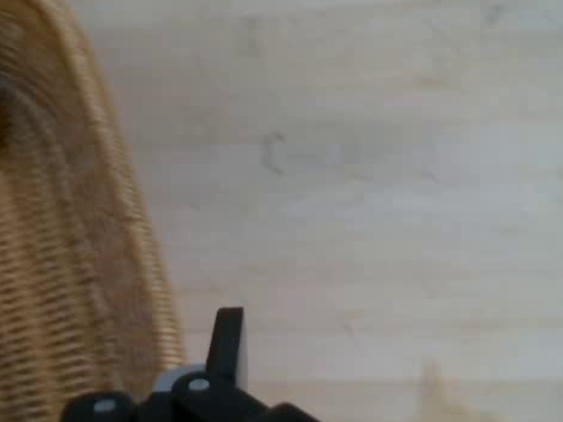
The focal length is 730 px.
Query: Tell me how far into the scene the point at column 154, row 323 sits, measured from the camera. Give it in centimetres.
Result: 29.7 centimetres
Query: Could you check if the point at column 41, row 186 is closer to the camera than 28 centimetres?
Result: no
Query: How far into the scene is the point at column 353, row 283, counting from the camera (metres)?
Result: 0.362 metres
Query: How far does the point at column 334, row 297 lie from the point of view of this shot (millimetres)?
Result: 362 millimetres
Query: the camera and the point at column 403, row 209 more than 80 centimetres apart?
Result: no
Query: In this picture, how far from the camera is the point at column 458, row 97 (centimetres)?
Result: 37.5 centimetres
